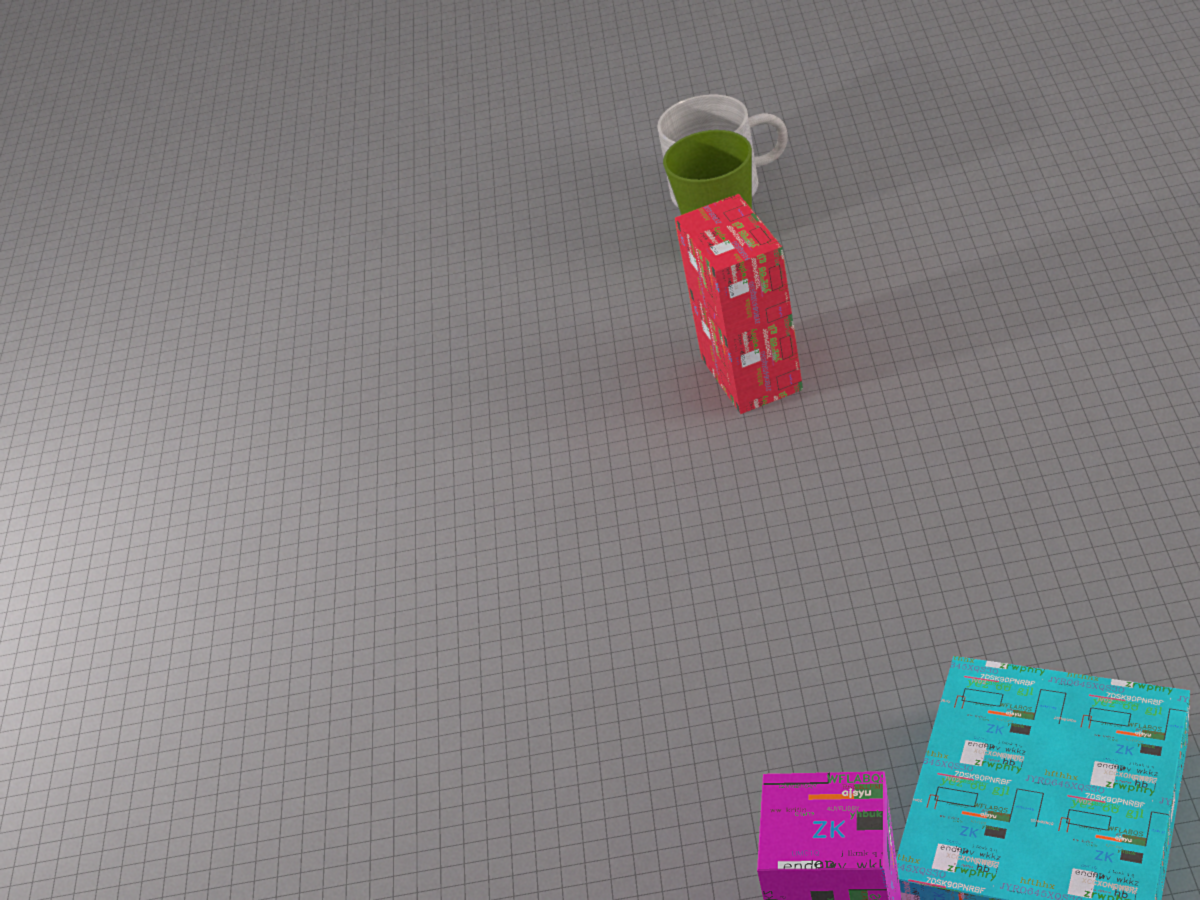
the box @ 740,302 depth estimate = 1.6 m
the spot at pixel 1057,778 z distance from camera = 1.2 m
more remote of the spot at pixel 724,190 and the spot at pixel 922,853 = the spot at pixel 724,190
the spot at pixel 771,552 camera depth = 1.5 m
